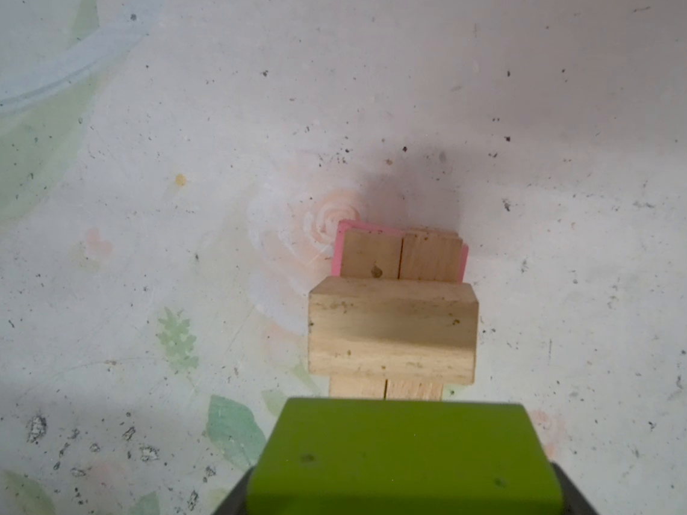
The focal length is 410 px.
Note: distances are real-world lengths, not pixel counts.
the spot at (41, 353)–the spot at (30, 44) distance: 159 mm
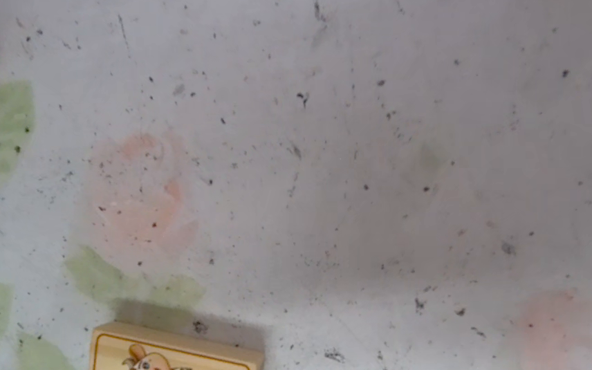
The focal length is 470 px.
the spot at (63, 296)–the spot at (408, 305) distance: 129 mm
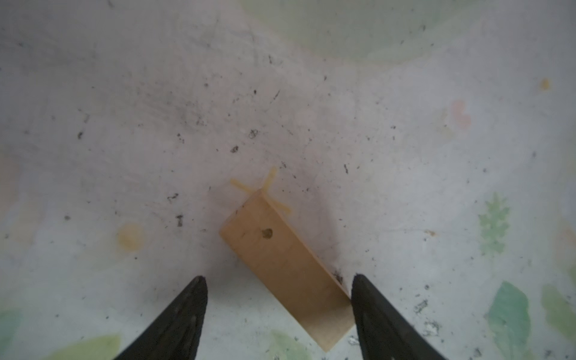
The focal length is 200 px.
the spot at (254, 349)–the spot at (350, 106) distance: 129 mm
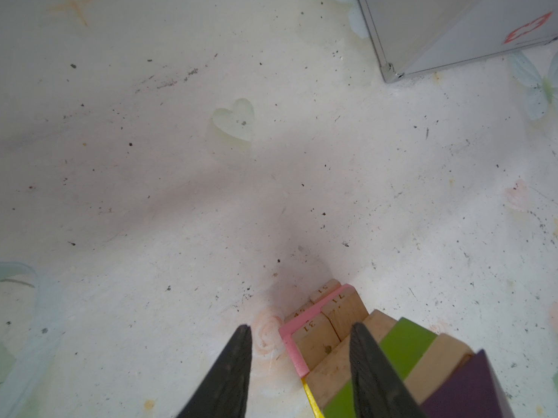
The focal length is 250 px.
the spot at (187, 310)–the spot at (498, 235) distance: 294 mm
